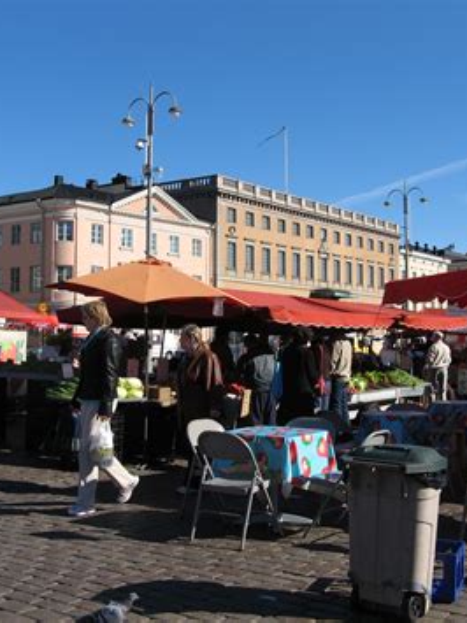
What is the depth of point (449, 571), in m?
4.78
